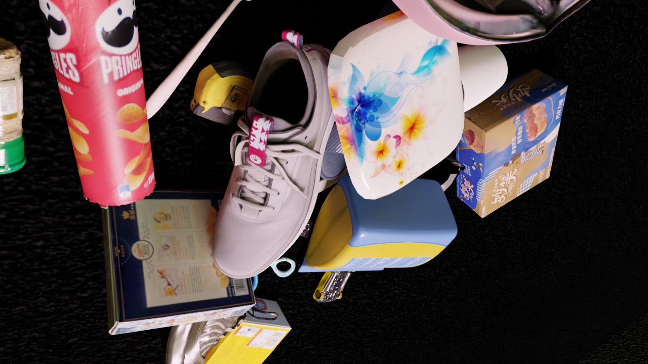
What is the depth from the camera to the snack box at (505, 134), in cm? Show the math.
Edges: (519, 77), (490, 213)
True size parallel to the image plane: about 22.9 cm
Apparent size = sqrt((519 - 490)^2 + (213 - 77)^2) = 139 px
Focal length: about 460 px
Distance from the camera = focal length * true size / apparent size = 460 * 22.9 / 139 = 75.8 cm
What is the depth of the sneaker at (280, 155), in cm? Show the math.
Edges: (300, 34), (250, 277)
True size parallel to the image plane: about 24.6 cm
Apparent size = sqrt((300 - 250)^2 + (277 - 34)^2) = 248 px
Distance from the camera = focal length * true size / apparent size = 460 * 24.6 / 248 = 45.6 cm
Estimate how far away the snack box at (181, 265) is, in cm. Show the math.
Edges: (106, 281), (251, 281)
True size parallel to the image plane: about 15.8 cm
Apparent size = 251 - 106 = 145 px
Distance from the camera = focal length * true size / apparent size = 460 * 15.8 / 145 = 50.1 cm
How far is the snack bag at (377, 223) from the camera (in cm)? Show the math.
Edges: (312, 230), (456, 227)
True size parallel to the image plane: about 21.0 cm
Apparent size = sqrt((456 - 312)^2 + (230 - 227)^2) = 144 px
Distance from the camera = focal length * true size / apparent size = 460 * 21.0 / 144 = 67.1 cm
